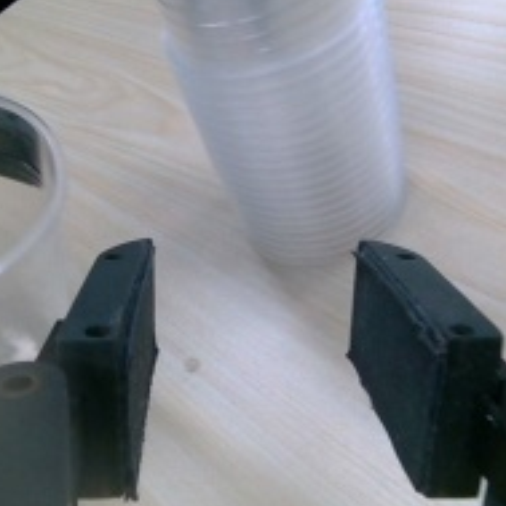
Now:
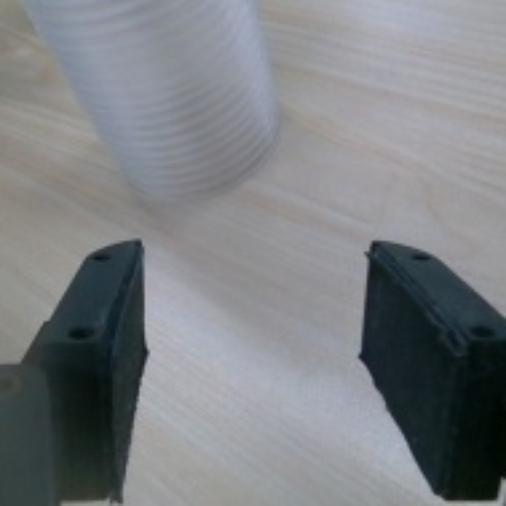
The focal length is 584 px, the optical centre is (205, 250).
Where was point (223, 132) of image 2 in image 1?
[357, 204]
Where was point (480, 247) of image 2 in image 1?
out of view
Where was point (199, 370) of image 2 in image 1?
[333, 441]
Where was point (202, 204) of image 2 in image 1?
[329, 269]
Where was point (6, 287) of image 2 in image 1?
hidden
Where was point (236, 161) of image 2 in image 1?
[366, 231]
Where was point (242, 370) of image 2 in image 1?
[377, 445]
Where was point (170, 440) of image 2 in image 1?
out of view
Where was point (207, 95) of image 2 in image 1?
[347, 171]
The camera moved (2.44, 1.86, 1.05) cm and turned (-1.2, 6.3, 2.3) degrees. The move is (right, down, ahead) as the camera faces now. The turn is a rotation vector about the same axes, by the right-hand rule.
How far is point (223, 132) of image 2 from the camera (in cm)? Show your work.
Same point in image 1: (357, 204)
Lens distortion: small
Corrected for the turn = (357, 204) rotated by (1.2, -6.3, -2.3) degrees = (288, 188)
Shift in x = 288 - 223 = 65 px
Pixels from centre = 288 - 205 = 83 px
Depth = (focal length * move right - pixels from centre * move ahead) / shift = (584 * 2.44 - 83 * 1.05) / 65 = (1424.96 - 87.15) / 65 = 1337.81 / 65 = 20.6 cm
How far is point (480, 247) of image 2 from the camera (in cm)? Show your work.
Same point in image 1: out of view, so can't triangulate
Estimated depth: about 17.6 cm
